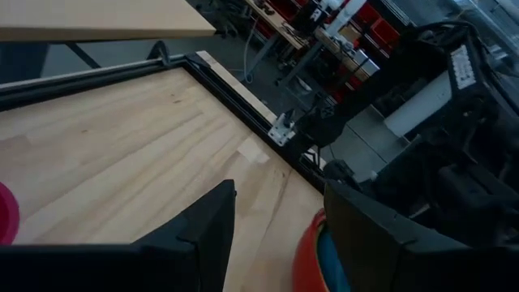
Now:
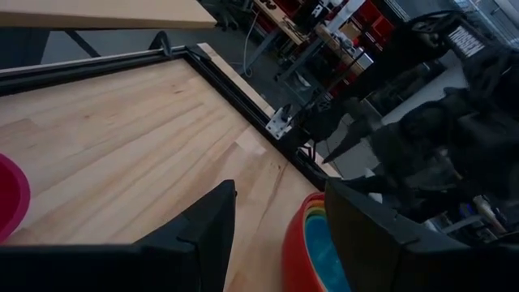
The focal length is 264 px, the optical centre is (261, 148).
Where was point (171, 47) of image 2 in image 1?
[169, 56]
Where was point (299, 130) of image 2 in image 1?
[302, 136]
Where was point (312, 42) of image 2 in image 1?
[312, 46]
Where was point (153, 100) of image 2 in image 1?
[153, 110]
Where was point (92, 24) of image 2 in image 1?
[89, 36]
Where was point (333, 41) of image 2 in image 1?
[333, 45]
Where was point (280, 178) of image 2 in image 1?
[284, 186]
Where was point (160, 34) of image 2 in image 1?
[158, 44]
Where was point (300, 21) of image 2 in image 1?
[299, 25]
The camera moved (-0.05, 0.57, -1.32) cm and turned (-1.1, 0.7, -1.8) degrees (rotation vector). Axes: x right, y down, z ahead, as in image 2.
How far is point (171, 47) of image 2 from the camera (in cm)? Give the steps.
In image 1: (169, 56)
Lens distortion: small
Without the rotation = (169, 56) rotated by (1.1, -0.7, 1.8) degrees = (168, 47)
Shift in x = 168 - 171 = -3 px, too small to triangulate
Depth by eye ≈ 65.1 cm
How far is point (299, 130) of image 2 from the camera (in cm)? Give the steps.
In image 1: (302, 136)
Lens distortion: small
Without the rotation = (302, 136) rotated by (1.1, -0.7, 1.8) degrees = (299, 132)
Shift in y = 132 - 130 = 2 px, too small to triangulate
Depth by eye ≈ 69.8 cm
